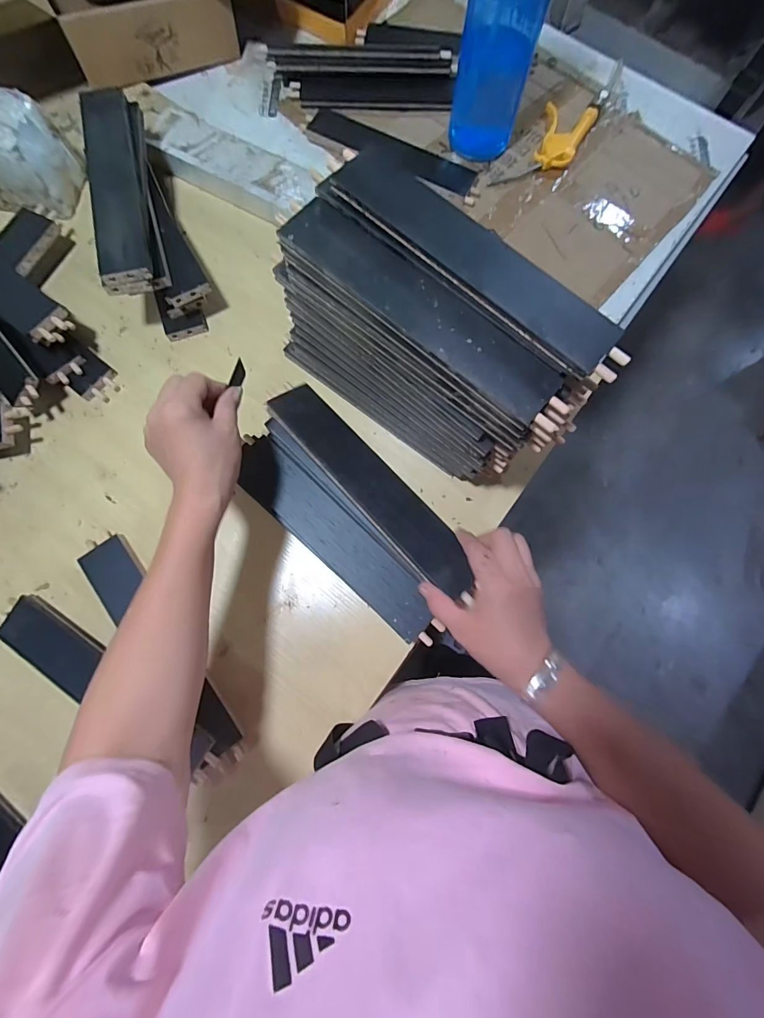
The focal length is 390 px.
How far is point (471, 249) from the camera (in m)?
0.338
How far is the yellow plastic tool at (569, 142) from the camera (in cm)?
63.8
